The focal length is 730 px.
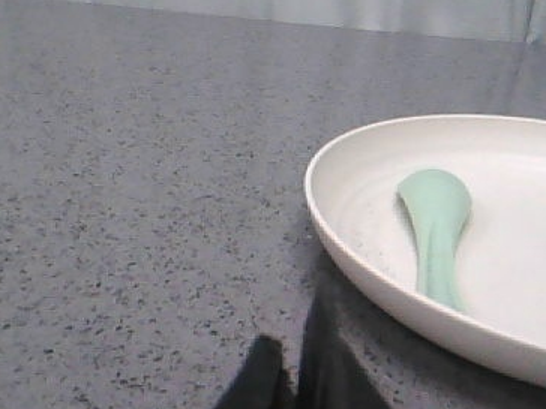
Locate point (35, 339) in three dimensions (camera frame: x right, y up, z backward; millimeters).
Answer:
(-79, -45, -250)

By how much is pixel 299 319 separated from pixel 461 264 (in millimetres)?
81

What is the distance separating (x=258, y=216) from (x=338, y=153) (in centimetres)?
4.8

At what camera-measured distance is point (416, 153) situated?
38.5cm

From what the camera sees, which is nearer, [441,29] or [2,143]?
[2,143]

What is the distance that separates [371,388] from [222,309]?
0.18m

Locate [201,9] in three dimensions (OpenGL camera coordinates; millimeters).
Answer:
(-72, 197, -756)

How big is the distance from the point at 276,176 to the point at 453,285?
5.38 inches

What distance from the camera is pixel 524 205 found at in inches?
14.15

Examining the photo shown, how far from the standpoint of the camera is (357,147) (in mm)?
363

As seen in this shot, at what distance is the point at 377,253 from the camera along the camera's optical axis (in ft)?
1.01

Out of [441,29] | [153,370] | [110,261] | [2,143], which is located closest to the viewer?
[153,370]

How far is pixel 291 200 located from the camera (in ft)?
1.20

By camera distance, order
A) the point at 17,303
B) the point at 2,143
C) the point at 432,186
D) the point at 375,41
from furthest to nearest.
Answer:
the point at 375,41 → the point at 2,143 → the point at 432,186 → the point at 17,303

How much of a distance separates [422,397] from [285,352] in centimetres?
4.9

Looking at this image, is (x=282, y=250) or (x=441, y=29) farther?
(x=441, y=29)

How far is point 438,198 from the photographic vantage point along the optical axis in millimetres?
332

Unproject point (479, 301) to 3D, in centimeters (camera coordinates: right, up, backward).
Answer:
(8.0, -3.8, -28.1)

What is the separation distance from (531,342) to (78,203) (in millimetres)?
216

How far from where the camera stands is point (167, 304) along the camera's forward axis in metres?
0.27

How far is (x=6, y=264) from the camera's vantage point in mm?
292

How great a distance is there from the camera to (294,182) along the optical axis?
38.8 cm

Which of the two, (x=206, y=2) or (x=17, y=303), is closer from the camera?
(x=17, y=303)
